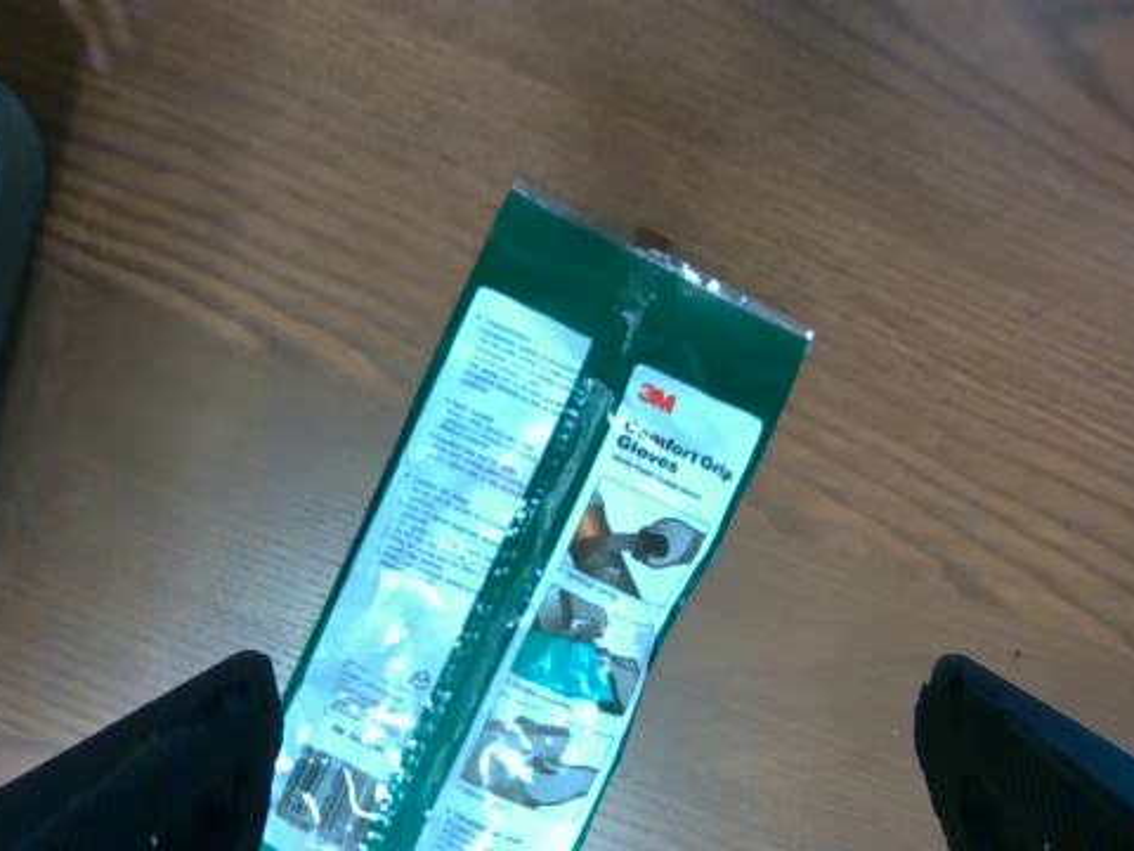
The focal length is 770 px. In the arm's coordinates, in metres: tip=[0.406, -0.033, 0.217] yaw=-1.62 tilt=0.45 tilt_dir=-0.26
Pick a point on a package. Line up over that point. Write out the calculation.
Package: pixel (584, 436)
Spot straight below the gripper: (538, 500)
Gap right in the image ≈ 0.019 m
Gap up in the image ≈ 0.026 m
Image right, in the arm's axes = (cos(yaw), sin(yaw)) = (cos(-1.62), sin(-1.62)) = (-0.049, -0.999)
Image up, in the arm's axes = (-sin(yaw), cos(yaw)) = (0.999, -0.049)
Move = gap right * image right + gap up * image up = 0.019 * (-0.049, -0.999) + 0.026 * (0.999, -0.049) = (0.025, -0.020) m
New position = tip + move = (0.406, -0.033) + (0.025, -0.020) = (0.431, -0.053) m
Length of the move = sqrt(0.025^2 + (-0.020)^2) = 0.032 m
Already lined up (within 0.02 m)? 0.032 >= 0.02, so no
